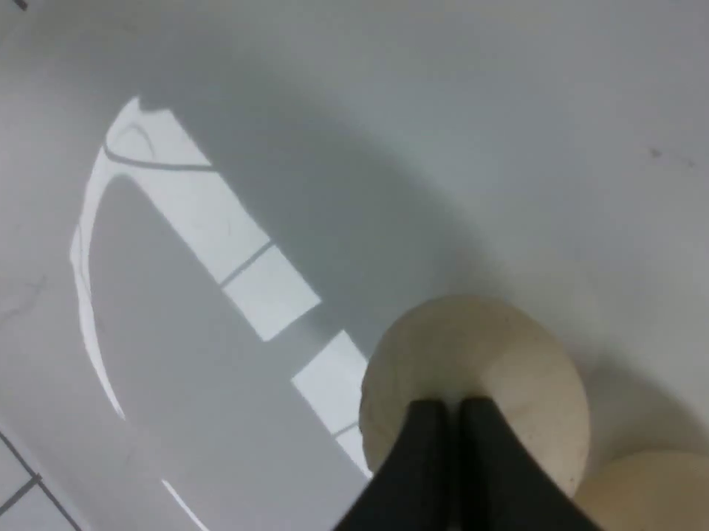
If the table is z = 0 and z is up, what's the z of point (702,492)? 0.8 inches.
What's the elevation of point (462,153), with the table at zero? 0.0 inches.
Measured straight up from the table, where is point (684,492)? 0.8 inches.
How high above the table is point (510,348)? 1.7 inches.
